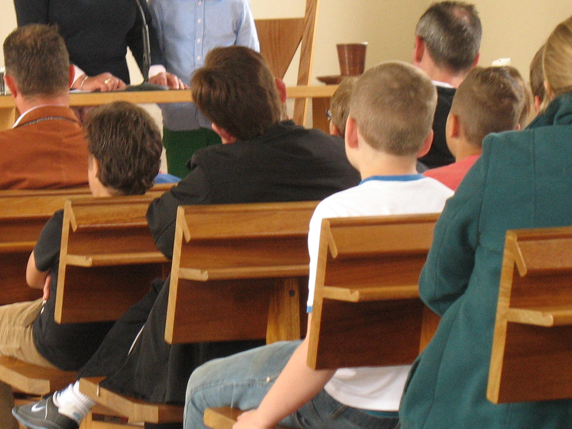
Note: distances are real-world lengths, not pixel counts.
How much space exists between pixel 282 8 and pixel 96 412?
8.24 meters

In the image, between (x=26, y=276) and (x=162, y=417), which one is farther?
(x=26, y=276)

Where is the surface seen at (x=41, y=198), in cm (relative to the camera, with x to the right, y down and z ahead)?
(-60, -4, 550)

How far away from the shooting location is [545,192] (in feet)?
11.0

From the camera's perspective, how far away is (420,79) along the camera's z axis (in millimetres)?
4049

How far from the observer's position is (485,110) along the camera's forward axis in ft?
16.2

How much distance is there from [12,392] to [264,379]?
1777 mm

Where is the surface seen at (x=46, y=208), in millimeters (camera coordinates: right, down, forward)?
(-590, -14, 5495)

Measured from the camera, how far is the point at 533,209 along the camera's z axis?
3331 millimetres

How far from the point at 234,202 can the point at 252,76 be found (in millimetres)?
320

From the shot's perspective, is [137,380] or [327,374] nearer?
[327,374]

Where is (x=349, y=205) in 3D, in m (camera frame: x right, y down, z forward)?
(0.11, -0.02, 3.93)

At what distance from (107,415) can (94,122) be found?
0.74 m

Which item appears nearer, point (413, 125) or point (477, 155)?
point (413, 125)

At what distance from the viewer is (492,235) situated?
3340mm

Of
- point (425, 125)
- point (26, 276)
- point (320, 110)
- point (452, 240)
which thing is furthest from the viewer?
point (320, 110)

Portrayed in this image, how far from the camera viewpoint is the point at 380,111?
3968mm

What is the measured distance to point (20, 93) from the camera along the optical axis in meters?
6.03

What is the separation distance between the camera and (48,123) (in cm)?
597

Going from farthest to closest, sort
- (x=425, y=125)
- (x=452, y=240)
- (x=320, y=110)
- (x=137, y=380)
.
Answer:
1. (x=320, y=110)
2. (x=137, y=380)
3. (x=425, y=125)
4. (x=452, y=240)

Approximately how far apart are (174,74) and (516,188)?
18.0ft

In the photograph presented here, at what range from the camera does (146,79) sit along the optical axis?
774cm

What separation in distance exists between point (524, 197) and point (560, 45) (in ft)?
1.34
